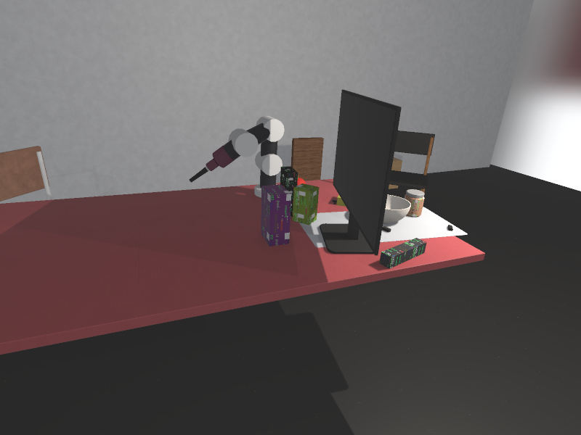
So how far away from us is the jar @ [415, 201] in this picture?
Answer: 4.7 feet
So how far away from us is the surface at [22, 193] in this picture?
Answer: 7.1 feet
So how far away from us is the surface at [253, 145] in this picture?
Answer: 4.6 feet
